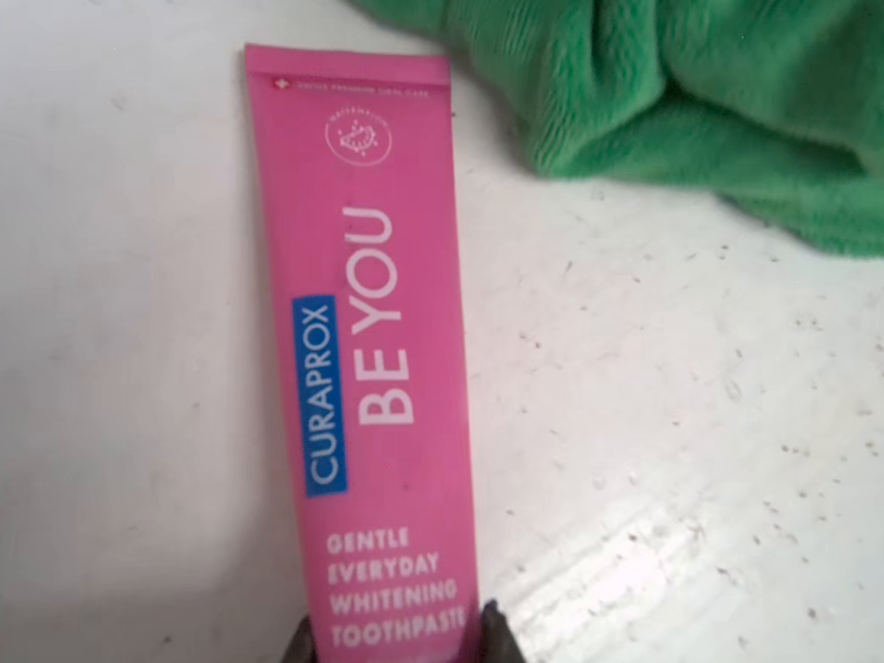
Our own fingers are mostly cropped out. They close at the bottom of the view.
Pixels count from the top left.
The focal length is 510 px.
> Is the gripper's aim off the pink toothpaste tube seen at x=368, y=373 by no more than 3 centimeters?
no
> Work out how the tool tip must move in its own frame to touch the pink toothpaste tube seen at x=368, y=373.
left by 0.4 centimeters, up by 4.4 centimeters and forward by 1.6 centimeters
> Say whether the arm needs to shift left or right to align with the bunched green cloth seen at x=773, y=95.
right
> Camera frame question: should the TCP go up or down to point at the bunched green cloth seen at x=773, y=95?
up
